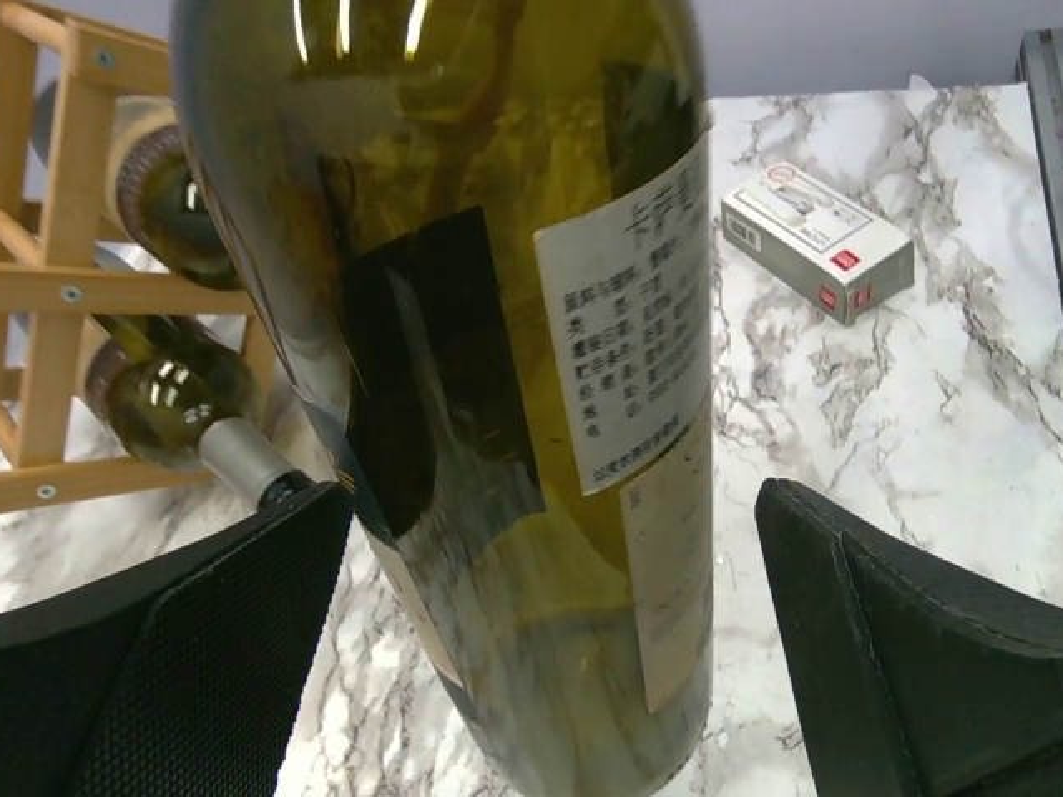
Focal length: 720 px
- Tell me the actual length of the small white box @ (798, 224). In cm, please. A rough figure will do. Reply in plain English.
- The physical length of the small white box @ (798, 224) comes to roughly 12 cm.
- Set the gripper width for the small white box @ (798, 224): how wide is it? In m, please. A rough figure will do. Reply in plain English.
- The width of the small white box @ (798, 224) is 0.06 m.
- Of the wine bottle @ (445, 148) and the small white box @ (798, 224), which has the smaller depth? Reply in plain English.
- Between the wine bottle @ (445, 148) and the small white box @ (798, 224), the one more in the foreground is the wine bottle.
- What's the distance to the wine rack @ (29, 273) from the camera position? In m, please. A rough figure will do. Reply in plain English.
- The wine rack @ (29, 273) is at a depth of 0.31 m.
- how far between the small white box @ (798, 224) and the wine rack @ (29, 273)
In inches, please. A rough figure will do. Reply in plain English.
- The small white box @ (798, 224) and the wine rack @ (29, 273) are 16 in apart.
